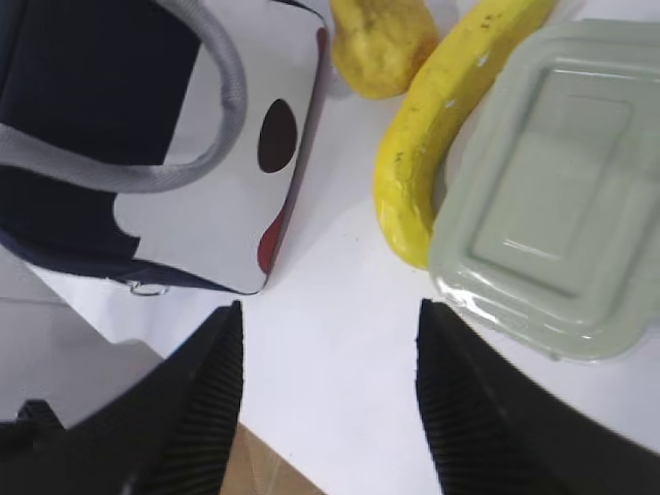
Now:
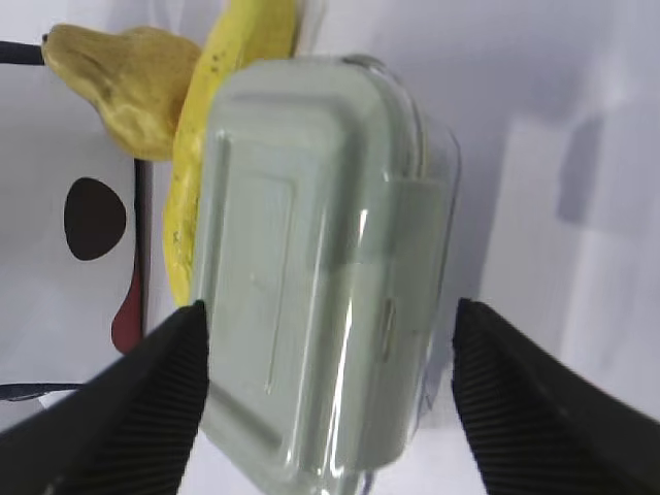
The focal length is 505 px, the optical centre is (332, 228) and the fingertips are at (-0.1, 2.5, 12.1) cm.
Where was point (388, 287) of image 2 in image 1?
out of view
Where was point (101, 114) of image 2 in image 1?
[350, 43]
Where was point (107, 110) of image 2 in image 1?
[362, 40]
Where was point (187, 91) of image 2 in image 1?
[441, 40]
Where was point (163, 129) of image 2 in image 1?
[402, 68]
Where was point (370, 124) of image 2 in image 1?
out of view
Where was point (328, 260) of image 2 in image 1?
out of view
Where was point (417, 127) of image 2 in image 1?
out of view
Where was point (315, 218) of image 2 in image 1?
out of view
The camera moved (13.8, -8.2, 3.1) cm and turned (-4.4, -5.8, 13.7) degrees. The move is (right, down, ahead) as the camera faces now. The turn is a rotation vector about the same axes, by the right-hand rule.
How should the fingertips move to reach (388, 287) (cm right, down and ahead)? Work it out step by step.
In image 1: out of view, so can't triangulate
Estimated depth ≈ 14.3 cm
Right of the camera = (x - centre x) * depth / focal length = (388 - 332) * 14.3 / 505 = 1.6 cm
Down from the camera = (y - centre y) * depth / focal length = (287 - 228) * 14.3 / 505 = 1.7 cm
Offset = (right, down, depth) - fingertips = (1.6, 1.7, 14.3) - (-0.1, 2.5, 12.1) = (1.7, -0.8, 2.2) cm
Between the fingers? no
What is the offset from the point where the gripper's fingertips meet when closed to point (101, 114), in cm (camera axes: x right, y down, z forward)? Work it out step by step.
In image 1: (350, 43)
Lens distortion: small
Without the rotation = (350, 43) rotated by (4.4, 5.8, -13.7) degrees = (352, -8)
Shift in x = 352 - 101 = 251 px
Pixels from centre = 352 - 332 = 20 px
Depth = (focal length * move right - pixels from centre * move ahead) / shift = (505 * 13.8 - 20 * 3.1) / 251 = (6969 - 62) / 251 = 6907 / 251 = 27.5 cm
Right of the camera = (x - centre x) * depth / focal length = (101 - 332) * 27.5 / 505 = -12.6 cm
Down from the camera = (y - centre y) * depth / focal length = (114 - 228) * 27.5 / 505 = -6.2 cm
Offset = (right, down, depth) - fingertips = (-12.6, -6.2, 27.5) - (-0.1, 2.5, 12.1) = (-12.5, -8.7, 15.4) cm
Between the fingers? no
